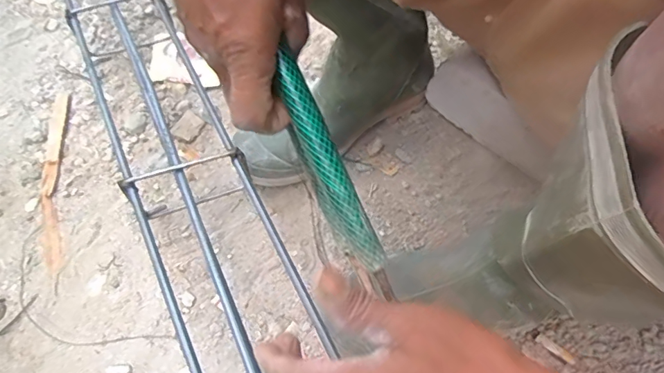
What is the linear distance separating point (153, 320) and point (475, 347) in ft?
1.120

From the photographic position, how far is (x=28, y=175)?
0.540 metres

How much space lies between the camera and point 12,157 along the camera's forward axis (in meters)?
0.552

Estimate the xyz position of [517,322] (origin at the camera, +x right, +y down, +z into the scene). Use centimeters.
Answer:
(15.7, 11.5, 39.1)

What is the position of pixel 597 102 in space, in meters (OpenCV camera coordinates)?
(0.099, -0.031, 0.172)

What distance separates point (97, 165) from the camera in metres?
0.551

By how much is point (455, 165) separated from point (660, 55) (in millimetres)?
408

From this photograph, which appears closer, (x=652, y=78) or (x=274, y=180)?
(x=652, y=78)

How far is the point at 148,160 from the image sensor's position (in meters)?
0.547

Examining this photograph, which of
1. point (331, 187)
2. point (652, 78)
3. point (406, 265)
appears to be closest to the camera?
point (652, 78)

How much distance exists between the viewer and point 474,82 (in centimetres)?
49.5

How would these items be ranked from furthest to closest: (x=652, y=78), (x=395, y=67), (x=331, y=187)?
(x=395, y=67), (x=331, y=187), (x=652, y=78)

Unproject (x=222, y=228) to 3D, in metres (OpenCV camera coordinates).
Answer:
(-0.119, 0.046, 0.505)

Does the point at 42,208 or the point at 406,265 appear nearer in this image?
the point at 406,265

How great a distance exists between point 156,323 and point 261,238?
0.435 feet

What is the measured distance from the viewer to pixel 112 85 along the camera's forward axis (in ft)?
2.056

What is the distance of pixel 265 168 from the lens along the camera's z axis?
50.0cm

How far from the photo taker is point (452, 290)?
38.3 centimetres

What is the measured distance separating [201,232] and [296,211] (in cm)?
13.3

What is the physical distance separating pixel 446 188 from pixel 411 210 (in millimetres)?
48

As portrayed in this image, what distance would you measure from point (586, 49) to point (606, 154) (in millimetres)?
103

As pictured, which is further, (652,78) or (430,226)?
(430,226)

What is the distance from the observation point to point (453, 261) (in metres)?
0.392
